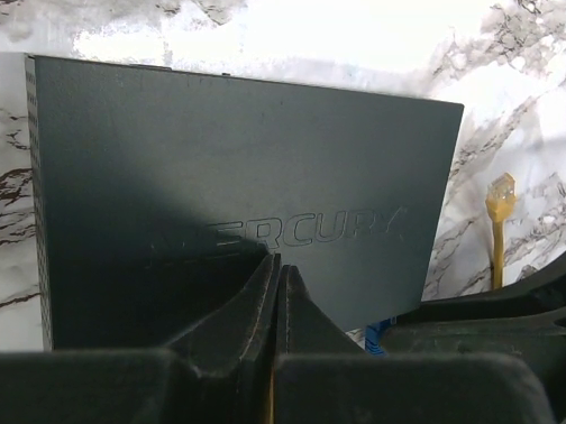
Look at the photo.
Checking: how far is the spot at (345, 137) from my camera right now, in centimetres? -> 15.3 cm.
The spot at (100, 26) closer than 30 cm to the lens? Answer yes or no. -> Yes.
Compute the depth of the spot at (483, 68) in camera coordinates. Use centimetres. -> 22.5 cm.
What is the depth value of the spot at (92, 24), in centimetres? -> 12.3 cm.
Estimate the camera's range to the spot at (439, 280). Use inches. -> 10.3 in.
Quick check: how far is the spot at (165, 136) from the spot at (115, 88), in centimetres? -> 1.7 cm.
